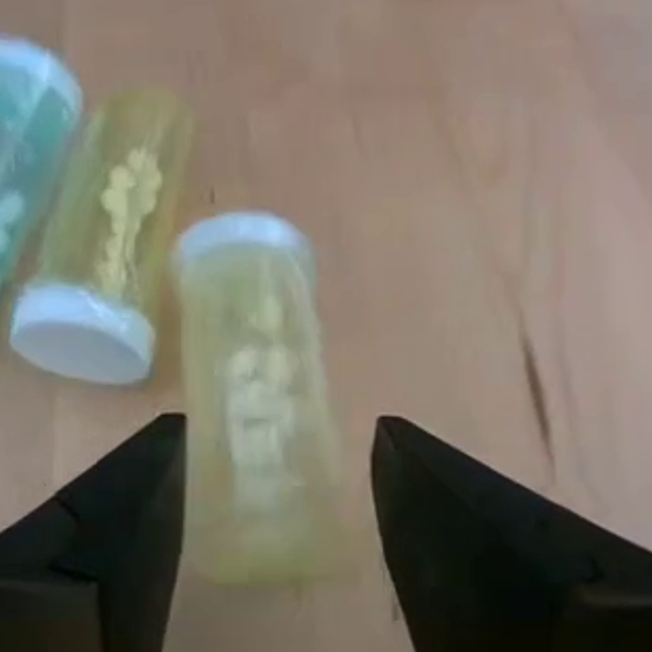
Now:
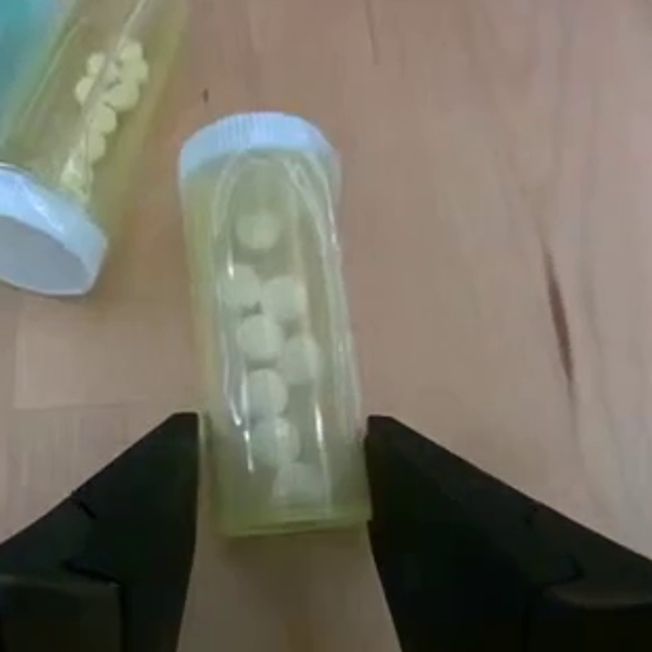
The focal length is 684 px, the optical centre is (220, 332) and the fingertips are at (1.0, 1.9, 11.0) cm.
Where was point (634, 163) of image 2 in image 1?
[598, 246]
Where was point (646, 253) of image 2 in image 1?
[613, 325]
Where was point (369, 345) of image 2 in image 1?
[362, 418]
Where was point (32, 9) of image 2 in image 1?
[60, 132]
